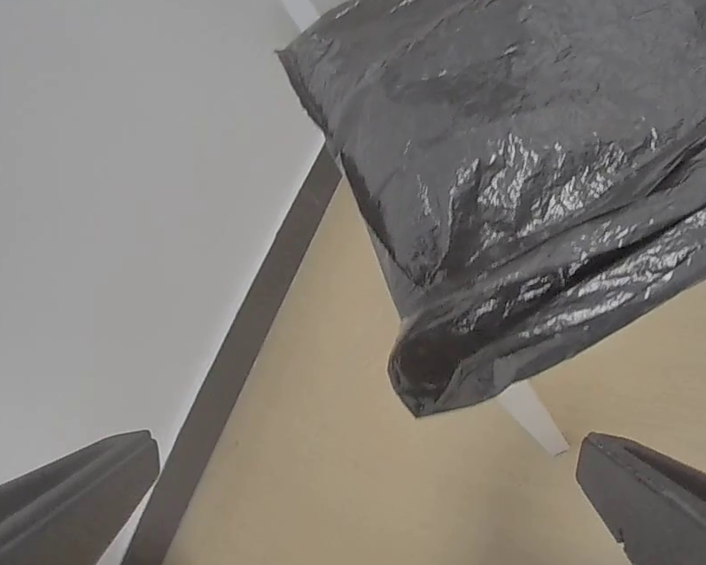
1. Compare the depth of the spot at x=244, y=42 and the spot at x=587, y=406. Which is farther?
the spot at x=244, y=42
2. Which is the more distant of the spot at x=298, y=239 and the spot at x=398, y=20?
the spot at x=298, y=239
3. I need to know: is the spot at x=155, y=282 over 0.48 metres from the camera? Return a boolean.
true
4. Distance from the spot at x=587, y=406 to the spot at x=298, y=239?
0.643 metres
